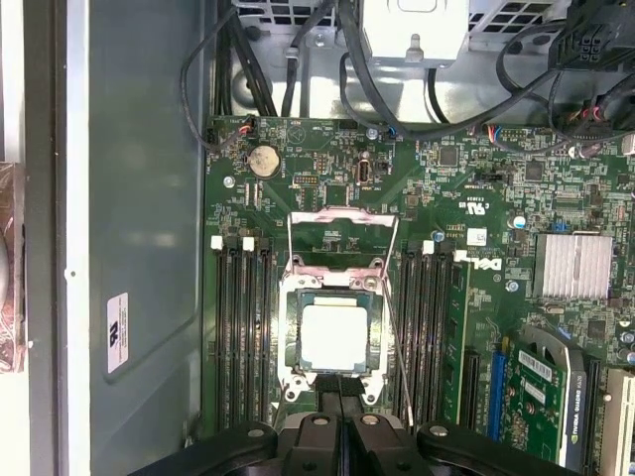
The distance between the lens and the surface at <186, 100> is 22.3 centimetres.
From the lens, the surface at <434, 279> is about 26.8 centimetres away.
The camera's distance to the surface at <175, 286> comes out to 22.9 centimetres.
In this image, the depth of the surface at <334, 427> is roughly 11.0 centimetres.
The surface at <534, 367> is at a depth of 22.9 centimetres.
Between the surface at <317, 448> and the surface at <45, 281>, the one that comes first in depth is the surface at <317, 448>.
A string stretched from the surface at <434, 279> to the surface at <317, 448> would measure 19.0 centimetres.
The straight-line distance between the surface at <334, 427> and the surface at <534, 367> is 17.3 centimetres.
